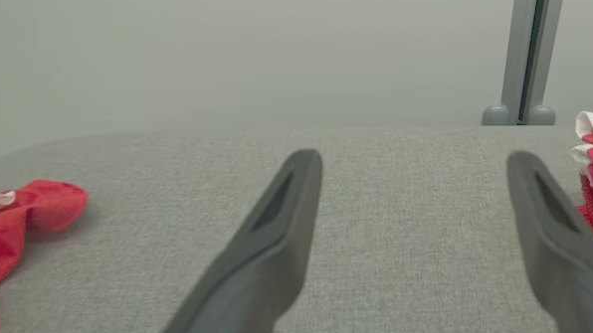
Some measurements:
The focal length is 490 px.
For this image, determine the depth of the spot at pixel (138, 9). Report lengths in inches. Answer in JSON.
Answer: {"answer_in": 28.2}
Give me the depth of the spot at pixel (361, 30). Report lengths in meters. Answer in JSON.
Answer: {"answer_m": 0.661}
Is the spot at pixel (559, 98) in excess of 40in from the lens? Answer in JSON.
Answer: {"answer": false}
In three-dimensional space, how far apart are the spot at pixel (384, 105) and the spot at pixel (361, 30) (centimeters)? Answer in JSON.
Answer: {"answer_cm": 12.0}
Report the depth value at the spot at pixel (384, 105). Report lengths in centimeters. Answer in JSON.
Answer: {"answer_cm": 71.7}
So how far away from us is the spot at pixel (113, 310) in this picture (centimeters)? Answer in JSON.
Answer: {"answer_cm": 27.7}
